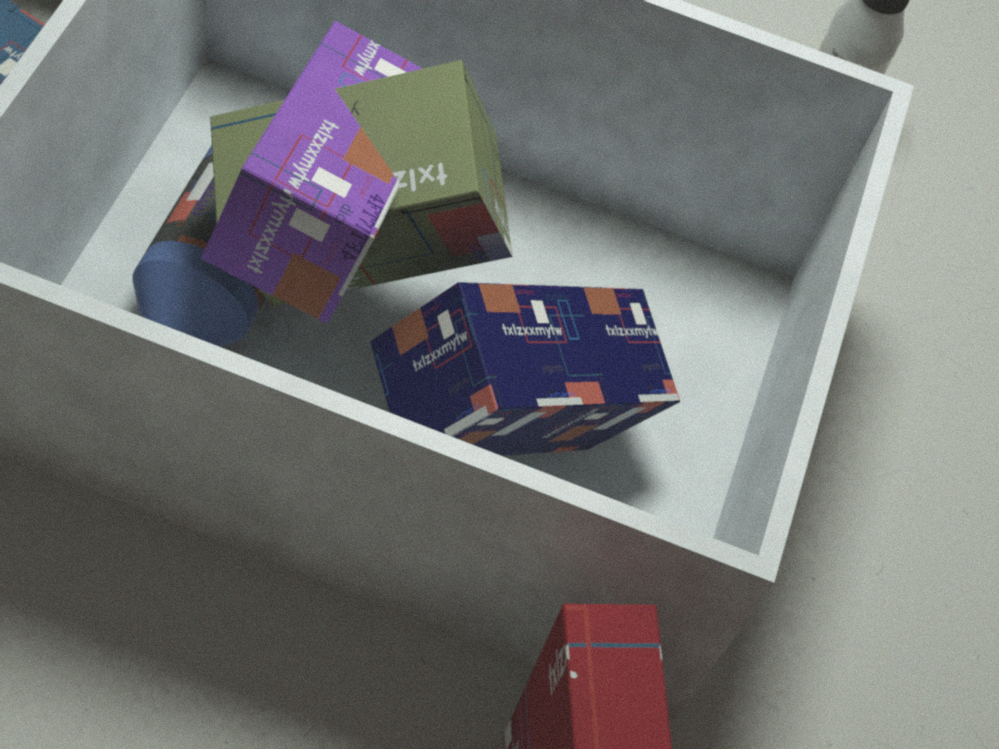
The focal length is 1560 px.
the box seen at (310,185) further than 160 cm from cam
No.
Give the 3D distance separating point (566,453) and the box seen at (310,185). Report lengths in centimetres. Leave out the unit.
23.2
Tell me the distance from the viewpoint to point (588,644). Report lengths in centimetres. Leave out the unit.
62.2
